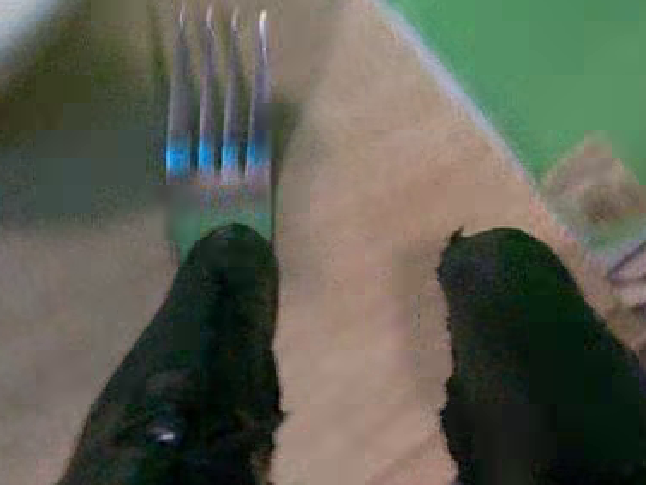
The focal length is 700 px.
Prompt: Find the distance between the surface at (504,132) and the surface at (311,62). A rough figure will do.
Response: 5 centimetres

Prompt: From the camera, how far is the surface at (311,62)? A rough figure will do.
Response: 17 centimetres

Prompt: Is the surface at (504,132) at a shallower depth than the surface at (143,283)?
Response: No

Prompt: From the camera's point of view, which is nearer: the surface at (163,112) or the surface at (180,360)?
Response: The surface at (180,360)

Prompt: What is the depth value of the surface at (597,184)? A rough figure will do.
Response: 16 centimetres

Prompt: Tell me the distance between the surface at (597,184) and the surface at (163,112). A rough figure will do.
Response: 10 centimetres

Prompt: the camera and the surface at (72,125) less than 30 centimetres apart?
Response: Yes

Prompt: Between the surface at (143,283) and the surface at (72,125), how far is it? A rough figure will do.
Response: 4 centimetres

